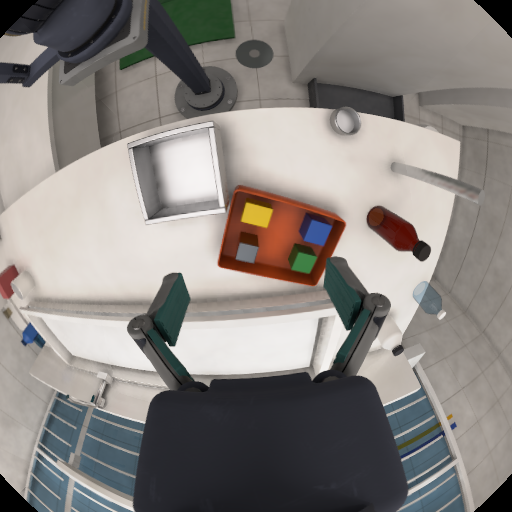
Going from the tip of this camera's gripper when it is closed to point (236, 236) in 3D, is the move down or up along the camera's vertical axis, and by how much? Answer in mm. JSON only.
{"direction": "up", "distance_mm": 56}

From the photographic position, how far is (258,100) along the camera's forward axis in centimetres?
91.6

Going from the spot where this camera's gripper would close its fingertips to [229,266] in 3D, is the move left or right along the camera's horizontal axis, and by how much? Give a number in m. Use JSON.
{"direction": "left", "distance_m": 0.053}

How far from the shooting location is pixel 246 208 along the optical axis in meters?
0.347

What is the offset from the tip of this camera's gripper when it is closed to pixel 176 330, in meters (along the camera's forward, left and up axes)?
(-0.027, 0.047, -0.028)

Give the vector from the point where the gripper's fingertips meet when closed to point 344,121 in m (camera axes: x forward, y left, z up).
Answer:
(0.165, -0.169, 0.272)

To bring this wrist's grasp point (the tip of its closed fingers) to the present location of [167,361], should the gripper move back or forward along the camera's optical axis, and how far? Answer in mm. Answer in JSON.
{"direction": "back", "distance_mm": 65}

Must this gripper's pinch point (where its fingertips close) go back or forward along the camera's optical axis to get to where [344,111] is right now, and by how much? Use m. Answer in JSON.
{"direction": "forward", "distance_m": 0.154}

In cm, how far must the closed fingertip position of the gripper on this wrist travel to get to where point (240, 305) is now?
36.4

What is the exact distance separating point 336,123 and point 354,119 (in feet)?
0.176

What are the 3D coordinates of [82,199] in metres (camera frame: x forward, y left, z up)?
(0.346, 0.415, 0.135)

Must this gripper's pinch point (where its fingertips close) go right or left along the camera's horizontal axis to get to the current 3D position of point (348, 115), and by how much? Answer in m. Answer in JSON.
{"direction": "right", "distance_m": 0.177}

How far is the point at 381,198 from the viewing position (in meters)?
0.383

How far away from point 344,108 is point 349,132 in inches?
2.05

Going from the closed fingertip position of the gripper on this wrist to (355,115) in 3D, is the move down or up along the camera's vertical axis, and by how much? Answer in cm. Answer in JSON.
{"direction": "up", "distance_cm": 27.7}

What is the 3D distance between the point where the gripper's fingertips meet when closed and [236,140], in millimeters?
293

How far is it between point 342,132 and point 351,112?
0.053 metres

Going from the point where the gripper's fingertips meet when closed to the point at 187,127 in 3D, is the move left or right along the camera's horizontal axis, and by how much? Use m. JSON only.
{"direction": "left", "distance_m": 0.101}

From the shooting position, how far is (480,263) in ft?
3.230

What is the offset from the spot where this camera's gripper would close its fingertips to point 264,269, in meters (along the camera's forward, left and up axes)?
(0.297, -0.019, -0.013)
